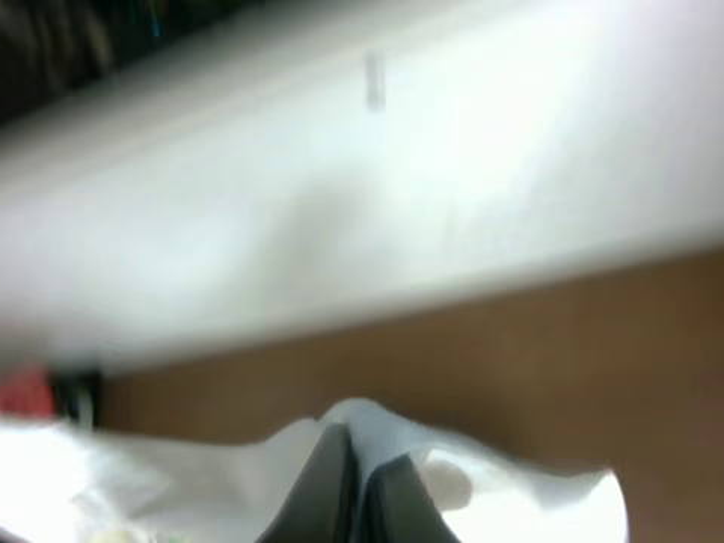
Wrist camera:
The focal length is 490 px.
Camera distance of point (519, 420)? A rough figure will do. -> Approximately 55 cm.
Can you estimate how far point (267, 192) is from point (519, 420)? A rough figure will do. -> Approximately 38 cm.
Depth reading at point (486, 340)? A rough figure will do. -> Approximately 62 cm.
how far away is point (288, 178) from the camera in this shot
A rough figure will do. -> Approximately 54 cm.
camera to point (306, 352) distance pls
A rough figure will do. -> Approximately 72 cm.
